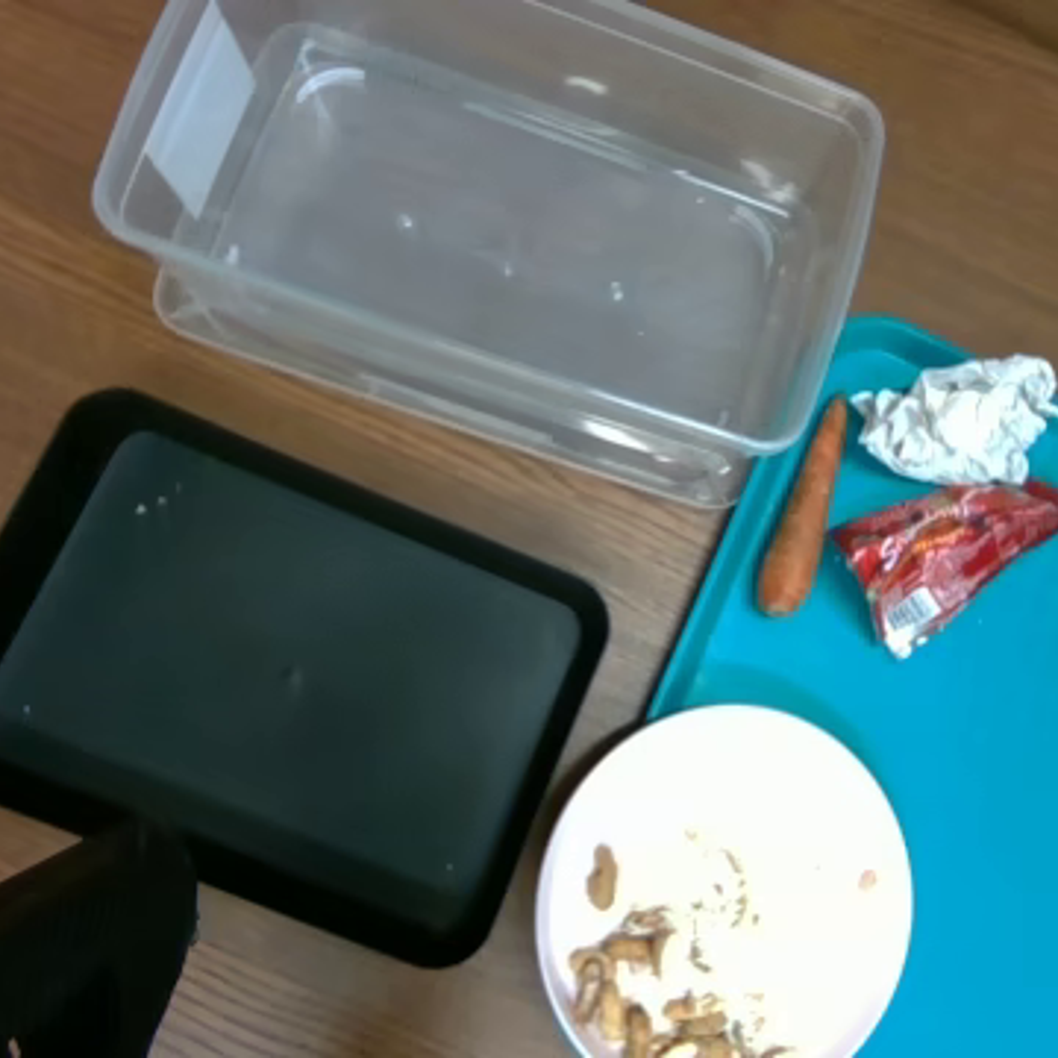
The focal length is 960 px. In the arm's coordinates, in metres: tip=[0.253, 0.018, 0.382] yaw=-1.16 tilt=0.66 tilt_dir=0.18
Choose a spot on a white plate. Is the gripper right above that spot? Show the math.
White plate: at (727, 774)
Going straight down, the gripper lands at: (505, 743)
Gap right in the picture ≈ 0.110 m
Gap up in the picture ≈ -0.014 m
Picture right, in the arm's axes = (cos(yaw), sin(yaw)) = (cos(-1.16), sin(-1.16)) = (0.399, -0.917)
Picture up, in the arm's axes = (-sin(yaw), cos(yaw)) = (0.917, 0.399)
Move = gap right × picture right + gap up × picture up = 0.110 × (0.399, -0.917) + (-0.014) × (0.917, 0.399) = (0.031, -0.106) m
Target = tip + move = (0.253, 0.018) + (0.031, -0.106) = (0.284, -0.088) m
Length of the move = √(0.031² + (-0.106)²) = 0.110 m
Lined up (within 0.02 m)? 0.110 ≥ 0.02, so no
